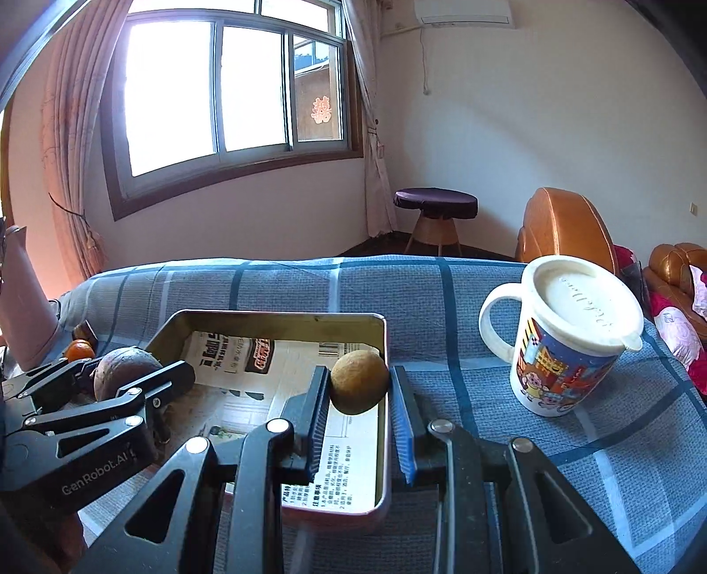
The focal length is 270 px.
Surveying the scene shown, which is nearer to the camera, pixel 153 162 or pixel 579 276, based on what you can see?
pixel 579 276

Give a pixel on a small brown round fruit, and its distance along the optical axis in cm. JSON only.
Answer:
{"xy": [359, 382], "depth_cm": 10.8}

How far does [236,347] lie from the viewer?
0.238 metres

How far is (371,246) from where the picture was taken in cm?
230.1

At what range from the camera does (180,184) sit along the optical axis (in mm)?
962

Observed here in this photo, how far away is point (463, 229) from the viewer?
218.2cm

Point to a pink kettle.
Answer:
(22, 309)

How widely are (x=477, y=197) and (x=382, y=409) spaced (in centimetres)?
225.7

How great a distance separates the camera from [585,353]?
110 millimetres

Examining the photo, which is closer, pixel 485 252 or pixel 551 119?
pixel 551 119

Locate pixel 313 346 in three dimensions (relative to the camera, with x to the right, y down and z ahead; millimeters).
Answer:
(-38, 37, 234)

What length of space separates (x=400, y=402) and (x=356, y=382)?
0.021 m

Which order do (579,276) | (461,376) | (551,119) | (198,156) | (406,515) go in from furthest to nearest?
1. (551,119)
2. (198,156)
3. (461,376)
4. (579,276)
5. (406,515)

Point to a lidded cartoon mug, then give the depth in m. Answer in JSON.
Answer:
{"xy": [570, 349], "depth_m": 0.117}

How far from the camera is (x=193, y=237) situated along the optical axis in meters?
1.116

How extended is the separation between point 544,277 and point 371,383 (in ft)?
0.475

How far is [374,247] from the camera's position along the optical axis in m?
2.272

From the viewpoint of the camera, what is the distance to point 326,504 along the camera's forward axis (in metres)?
0.126

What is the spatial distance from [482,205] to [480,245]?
361 millimetres

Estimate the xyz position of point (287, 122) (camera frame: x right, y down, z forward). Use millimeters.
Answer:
(-438, -1152, 1408)
